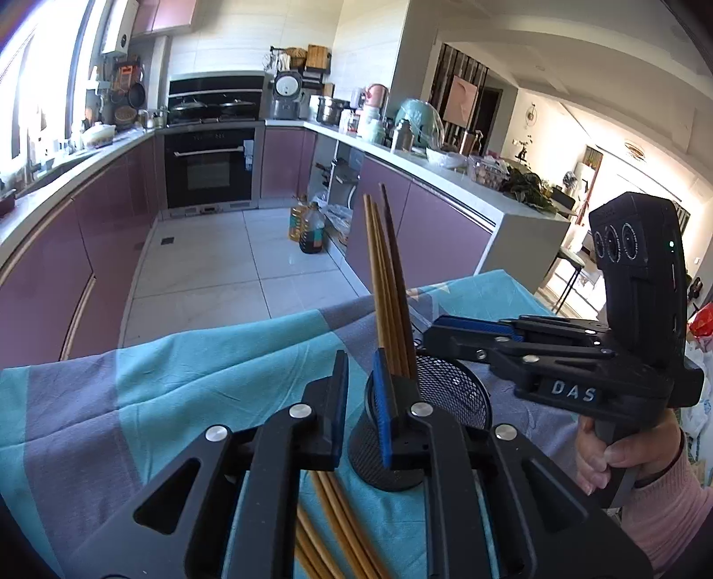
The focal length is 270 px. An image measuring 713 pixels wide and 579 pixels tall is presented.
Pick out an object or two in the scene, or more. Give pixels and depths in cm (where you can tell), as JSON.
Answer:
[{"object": "holder", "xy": [450, 392], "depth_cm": 18.3}, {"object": "pink sleeve", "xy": [665, 512]}]

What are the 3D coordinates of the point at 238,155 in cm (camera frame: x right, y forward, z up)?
(-95.8, 185.2, 105.0)

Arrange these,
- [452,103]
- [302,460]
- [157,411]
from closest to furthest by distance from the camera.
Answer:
[302,460]
[157,411]
[452,103]

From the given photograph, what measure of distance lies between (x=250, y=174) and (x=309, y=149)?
533 millimetres

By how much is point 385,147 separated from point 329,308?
108.9cm

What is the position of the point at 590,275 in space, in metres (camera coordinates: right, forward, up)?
(3.415, 2.985, 0.181)

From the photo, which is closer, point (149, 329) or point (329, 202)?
point (149, 329)

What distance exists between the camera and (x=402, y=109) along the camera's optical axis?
143.4 cm

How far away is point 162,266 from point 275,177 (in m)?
1.190

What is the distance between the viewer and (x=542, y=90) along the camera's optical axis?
2.628m

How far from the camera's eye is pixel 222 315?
1247mm

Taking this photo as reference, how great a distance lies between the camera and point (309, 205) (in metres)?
1.719

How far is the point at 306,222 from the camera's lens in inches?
67.80

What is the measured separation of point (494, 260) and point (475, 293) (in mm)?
364

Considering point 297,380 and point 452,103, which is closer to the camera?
point 297,380

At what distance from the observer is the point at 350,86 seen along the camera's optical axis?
70.78 inches

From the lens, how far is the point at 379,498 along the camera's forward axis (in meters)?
0.178

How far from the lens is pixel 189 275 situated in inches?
55.64
